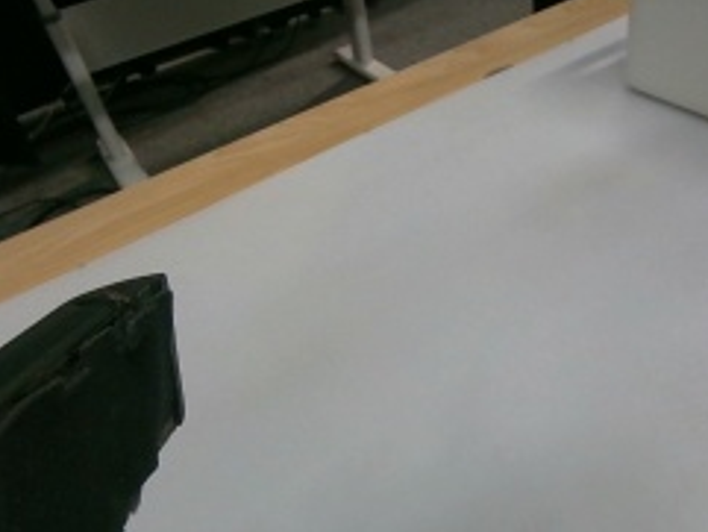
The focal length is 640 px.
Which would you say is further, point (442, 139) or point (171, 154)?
point (171, 154)

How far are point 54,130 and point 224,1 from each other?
65.5 cm

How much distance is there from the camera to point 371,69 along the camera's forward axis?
1.88 meters

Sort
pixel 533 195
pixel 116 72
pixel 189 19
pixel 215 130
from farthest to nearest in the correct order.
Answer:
pixel 116 72
pixel 215 130
pixel 189 19
pixel 533 195

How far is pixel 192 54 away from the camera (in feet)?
7.08

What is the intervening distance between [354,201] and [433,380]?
14.5cm

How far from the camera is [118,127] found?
1916 mm

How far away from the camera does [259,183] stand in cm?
41.8

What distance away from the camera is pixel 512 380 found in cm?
27.0

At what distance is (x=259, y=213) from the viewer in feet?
1.29

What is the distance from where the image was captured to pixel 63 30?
149.3 cm

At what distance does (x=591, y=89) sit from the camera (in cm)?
44.1

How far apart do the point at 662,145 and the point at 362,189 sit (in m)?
0.19

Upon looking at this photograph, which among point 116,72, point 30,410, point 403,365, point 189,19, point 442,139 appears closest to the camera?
point 30,410

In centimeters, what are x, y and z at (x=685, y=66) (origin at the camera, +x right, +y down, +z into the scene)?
(20.8, -12.6, 38.0)

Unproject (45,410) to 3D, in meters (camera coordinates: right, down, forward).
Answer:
(-0.030, 0.014, 0.067)

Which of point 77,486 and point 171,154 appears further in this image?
point 171,154

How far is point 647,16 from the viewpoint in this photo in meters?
0.39

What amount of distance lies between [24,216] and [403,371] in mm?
1596

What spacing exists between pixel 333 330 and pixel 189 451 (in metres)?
0.08

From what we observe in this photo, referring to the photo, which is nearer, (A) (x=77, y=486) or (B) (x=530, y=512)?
(A) (x=77, y=486)

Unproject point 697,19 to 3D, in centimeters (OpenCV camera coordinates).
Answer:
(20.4, -14.7, 35.8)

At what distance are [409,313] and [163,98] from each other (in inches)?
73.86
